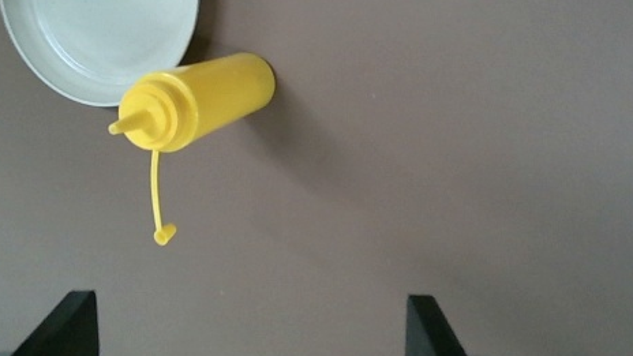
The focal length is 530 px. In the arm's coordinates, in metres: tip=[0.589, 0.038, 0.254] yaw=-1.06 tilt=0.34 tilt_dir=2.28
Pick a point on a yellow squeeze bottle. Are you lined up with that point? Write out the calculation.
Yellow squeeze bottle: pixel (173, 105)
Spot straight below the gripper: (384, 133)
Error right in the image ≈ -0.090 m
Error up in the image ≈ 0.042 m
Image right, in the arm's axes = (cos(yaw), sin(yaw)) = (cos(-1.06), sin(-1.06)) = (0.489, -0.872)
Image up, in the arm's axes = (-sin(yaw), cos(yaw)) = (0.872, 0.489)
Move = error right * image right + error up * image up = -0.090 * (0.489, -0.872) + 0.042 * (0.872, 0.489) = (-0.007, 0.099) m
Target = tip + move = (0.589, 0.038) + (-0.007, 0.099) = (0.582, 0.137) m
Distance to move = sqrt((-0.007)^2 + 0.099^2) = 0.099 m
Lined up (within 0.02 m)? 0.099 >= 0.02, so no
